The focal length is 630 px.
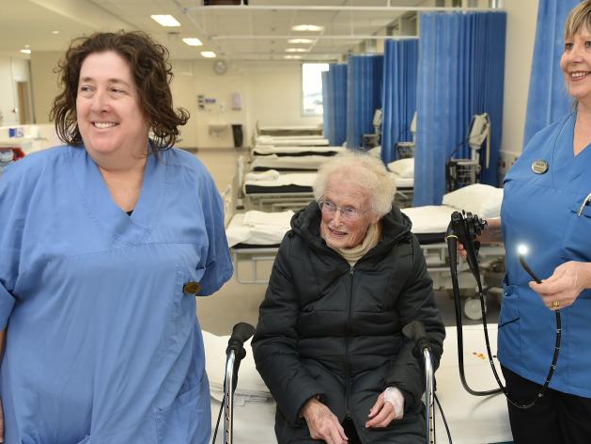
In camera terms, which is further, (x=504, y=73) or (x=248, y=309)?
(x=504, y=73)

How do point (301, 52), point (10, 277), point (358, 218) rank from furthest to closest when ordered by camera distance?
point (301, 52), point (358, 218), point (10, 277)

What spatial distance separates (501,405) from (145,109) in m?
1.45

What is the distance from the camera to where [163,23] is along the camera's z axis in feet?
32.5

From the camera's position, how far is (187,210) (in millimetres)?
1405

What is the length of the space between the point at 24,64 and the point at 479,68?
13.4 meters

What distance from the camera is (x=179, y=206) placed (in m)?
1.40

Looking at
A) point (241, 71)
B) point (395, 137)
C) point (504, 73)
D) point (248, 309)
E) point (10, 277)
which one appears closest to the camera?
point (10, 277)

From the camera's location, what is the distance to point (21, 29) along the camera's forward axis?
839 centimetres

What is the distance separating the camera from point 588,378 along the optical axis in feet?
4.59

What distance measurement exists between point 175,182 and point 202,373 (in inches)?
18.4

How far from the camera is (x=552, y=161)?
146cm

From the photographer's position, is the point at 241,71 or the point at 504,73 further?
the point at 241,71

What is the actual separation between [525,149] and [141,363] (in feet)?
3.52

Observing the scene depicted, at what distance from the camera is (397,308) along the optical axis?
1.97 m

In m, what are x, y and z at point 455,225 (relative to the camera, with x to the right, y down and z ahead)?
(0.43, 0.01, 1.66)

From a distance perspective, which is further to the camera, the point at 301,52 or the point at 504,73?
the point at 301,52

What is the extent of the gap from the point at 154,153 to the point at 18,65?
623 inches

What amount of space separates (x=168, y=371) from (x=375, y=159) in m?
1.09

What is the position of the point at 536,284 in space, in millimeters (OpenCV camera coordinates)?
(484, 126, 1237)

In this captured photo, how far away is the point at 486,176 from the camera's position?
5.94 metres

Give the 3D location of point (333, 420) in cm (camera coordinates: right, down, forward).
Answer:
(11, 55, 177)

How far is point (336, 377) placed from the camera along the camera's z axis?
1.90 meters
